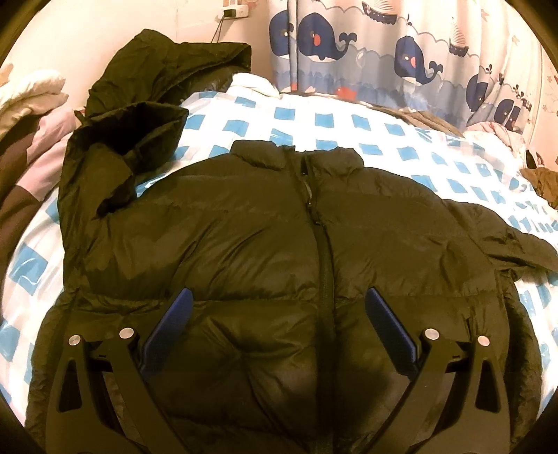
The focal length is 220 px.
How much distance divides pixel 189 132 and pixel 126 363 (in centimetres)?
48.5

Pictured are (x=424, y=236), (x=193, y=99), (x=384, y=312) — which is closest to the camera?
(x=384, y=312)

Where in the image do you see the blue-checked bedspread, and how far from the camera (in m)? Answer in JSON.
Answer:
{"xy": [349, 122], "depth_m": 0.530}

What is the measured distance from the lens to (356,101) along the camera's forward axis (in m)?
0.763

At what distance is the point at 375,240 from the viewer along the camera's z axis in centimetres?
21.5

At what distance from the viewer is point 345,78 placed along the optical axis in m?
0.717

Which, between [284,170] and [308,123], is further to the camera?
[308,123]

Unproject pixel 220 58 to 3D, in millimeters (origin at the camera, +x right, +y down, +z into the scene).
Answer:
(-188, -565, 538)

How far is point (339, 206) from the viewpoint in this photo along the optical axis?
0.246 m

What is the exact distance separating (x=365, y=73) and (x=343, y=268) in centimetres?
90.2

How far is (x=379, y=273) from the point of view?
19.0 cm

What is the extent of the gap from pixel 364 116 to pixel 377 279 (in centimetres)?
55.5

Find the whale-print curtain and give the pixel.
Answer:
(401, 56)

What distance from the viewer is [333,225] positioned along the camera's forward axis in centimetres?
22.7

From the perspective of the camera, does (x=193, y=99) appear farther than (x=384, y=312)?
Yes

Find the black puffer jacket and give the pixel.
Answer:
(279, 251)

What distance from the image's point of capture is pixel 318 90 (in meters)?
0.780

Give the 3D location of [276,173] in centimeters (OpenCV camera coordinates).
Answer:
(0.0, -7.3, 28.9)

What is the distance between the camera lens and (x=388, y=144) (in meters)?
0.488

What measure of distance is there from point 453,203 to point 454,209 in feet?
0.054
